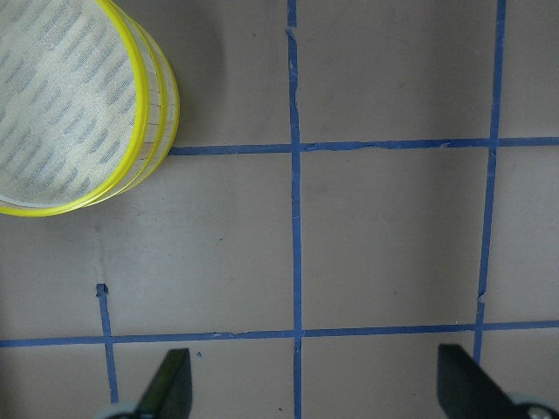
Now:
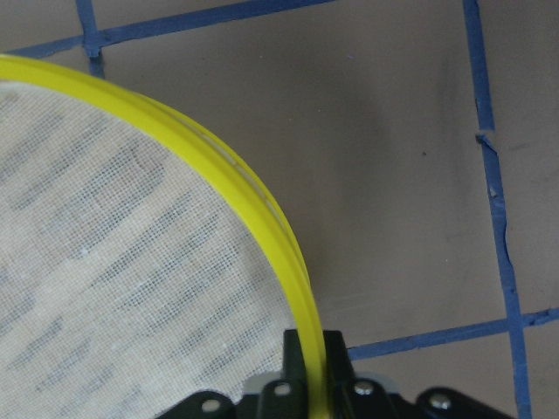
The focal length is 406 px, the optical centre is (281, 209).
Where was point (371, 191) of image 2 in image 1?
[221, 52]
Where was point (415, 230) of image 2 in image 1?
[243, 81]
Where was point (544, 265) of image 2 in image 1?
[316, 115]
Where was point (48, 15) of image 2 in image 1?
out of view
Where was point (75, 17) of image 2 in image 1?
out of view
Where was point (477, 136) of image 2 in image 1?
[286, 30]
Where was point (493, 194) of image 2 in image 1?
[291, 66]
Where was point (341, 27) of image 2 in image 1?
out of view
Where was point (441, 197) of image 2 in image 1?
[261, 63]
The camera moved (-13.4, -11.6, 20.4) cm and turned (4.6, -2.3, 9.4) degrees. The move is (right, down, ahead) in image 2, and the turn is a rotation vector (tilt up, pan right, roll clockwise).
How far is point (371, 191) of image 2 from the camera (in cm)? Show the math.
Same point in image 1: (221, 52)
Lens distortion: small
Without the rotation = (221, 52) rotated by (-4.6, 2.3, -9.4) degrees = (217, 99)
Parallax in x = 217 - 371 = -154 px
Pixels from centre = 217 - 281 = -64 px
Depth = (focal length × move right - pixels from centre × move ahead) / parallax = (406 × (-13.4) - (-64) × 20.4) / (-154) = (-5440.4 - (-1305.6)) / (-154) = -4134.8 / (-154) = 26.8 cm
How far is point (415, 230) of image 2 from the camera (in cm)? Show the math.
Same point in image 1: (243, 81)
Lens distortion: small
Without the rotation = (243, 81) rotated by (-4.6, 2.3, -9.4) degrees = (243, 123)
Parallax in x = 243 - 415 = -172 px
Pixels from centre = 243 - 281 = -38 px
Depth = (focal length × move right - pixels from centre × move ahead) / parallax = (406 × (-13.4) - (-38) × 20.4) / (-172) = (-5440.4 - (-775.2)) / (-172) = -4665.2 / (-172) = 27.1 cm
